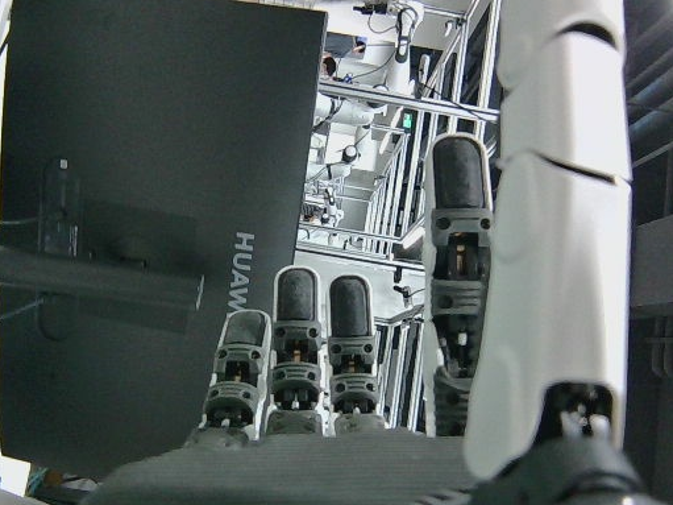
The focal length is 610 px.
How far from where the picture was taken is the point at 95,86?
0.590 metres

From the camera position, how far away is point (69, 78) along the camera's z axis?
59.1 cm

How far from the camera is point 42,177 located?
2.013 ft

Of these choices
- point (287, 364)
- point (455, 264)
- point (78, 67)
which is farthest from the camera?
point (78, 67)

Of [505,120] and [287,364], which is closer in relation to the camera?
[505,120]

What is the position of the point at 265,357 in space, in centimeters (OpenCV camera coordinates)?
(-2.6, 3.8, 21.7)

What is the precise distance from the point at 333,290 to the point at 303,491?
16.2cm

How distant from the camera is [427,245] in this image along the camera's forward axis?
0.174 metres

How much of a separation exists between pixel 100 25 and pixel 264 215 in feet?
0.780

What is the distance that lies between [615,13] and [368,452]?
70 mm

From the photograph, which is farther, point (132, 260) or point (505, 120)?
point (132, 260)

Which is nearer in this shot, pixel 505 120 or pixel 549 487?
pixel 549 487

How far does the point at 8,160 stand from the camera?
612 millimetres

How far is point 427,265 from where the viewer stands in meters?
0.175

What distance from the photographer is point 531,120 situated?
0.082m

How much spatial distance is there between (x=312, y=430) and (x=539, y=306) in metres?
0.125

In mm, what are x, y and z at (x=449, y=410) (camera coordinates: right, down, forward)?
(28, 39, 152)

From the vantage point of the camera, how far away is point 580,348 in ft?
0.231

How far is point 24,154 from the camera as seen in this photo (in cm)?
60.9

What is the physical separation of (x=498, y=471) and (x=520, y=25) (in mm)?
61

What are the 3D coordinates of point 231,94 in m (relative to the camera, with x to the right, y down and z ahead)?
(-0.102, -0.152, 0.592)

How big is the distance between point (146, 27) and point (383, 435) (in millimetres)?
577

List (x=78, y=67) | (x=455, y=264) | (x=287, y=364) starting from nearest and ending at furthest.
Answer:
(x=455, y=264) < (x=287, y=364) < (x=78, y=67)
